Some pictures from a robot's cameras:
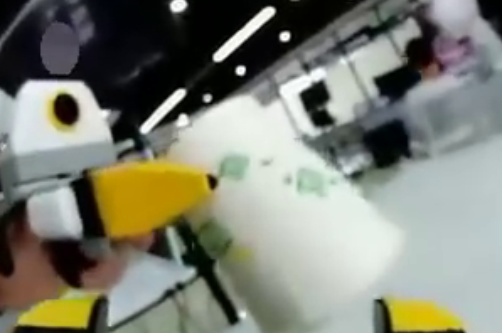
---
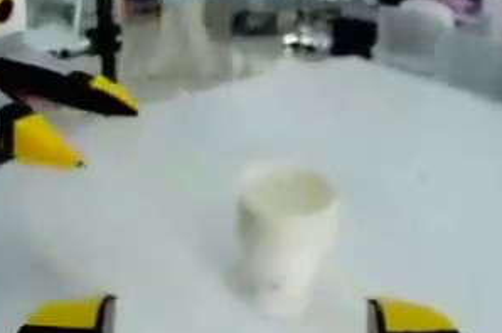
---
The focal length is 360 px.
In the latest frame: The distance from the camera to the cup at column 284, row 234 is 235 mm.
